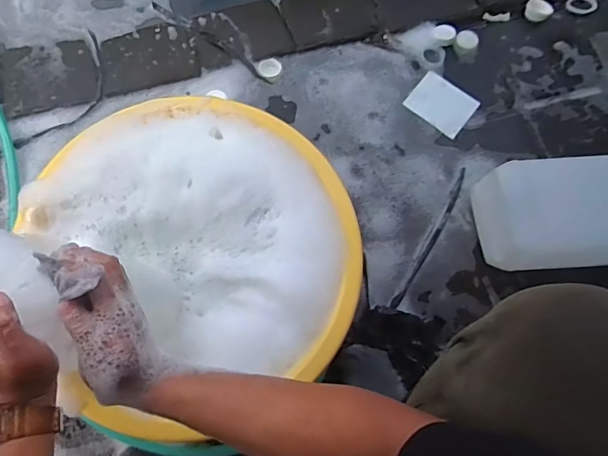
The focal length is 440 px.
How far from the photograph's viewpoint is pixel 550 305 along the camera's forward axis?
40.4cm

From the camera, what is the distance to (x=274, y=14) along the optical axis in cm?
97.2

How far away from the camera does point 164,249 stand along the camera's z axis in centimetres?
64.4

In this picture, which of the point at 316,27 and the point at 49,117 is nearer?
the point at 49,117

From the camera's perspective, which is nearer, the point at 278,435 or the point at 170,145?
the point at 278,435

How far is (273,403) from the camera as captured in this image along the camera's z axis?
38.2 cm

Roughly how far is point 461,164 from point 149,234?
612mm

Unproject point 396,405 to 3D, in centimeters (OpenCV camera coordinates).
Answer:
(7.9, 15.6, 39.4)

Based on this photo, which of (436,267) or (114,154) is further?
(436,267)

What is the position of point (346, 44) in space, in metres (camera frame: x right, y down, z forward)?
(0.081, -0.379, 0.943)

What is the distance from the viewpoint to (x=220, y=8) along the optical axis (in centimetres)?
96.4

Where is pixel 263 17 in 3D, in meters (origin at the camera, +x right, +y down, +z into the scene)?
(-0.093, -0.457, 0.964)

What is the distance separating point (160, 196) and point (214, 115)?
0.150 m

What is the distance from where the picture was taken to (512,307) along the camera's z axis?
16.01 inches

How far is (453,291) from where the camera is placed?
33.07 inches

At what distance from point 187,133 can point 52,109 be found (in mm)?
367

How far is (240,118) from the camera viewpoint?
2.217 ft

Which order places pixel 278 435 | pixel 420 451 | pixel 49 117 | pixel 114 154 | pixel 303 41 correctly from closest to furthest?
pixel 420 451 < pixel 278 435 < pixel 114 154 < pixel 49 117 < pixel 303 41

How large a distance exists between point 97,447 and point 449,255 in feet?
2.292

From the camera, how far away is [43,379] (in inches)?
12.52

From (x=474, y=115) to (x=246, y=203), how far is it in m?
0.551

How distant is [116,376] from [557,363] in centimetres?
37.1

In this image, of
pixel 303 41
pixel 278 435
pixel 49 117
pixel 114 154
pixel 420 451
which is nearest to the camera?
pixel 420 451
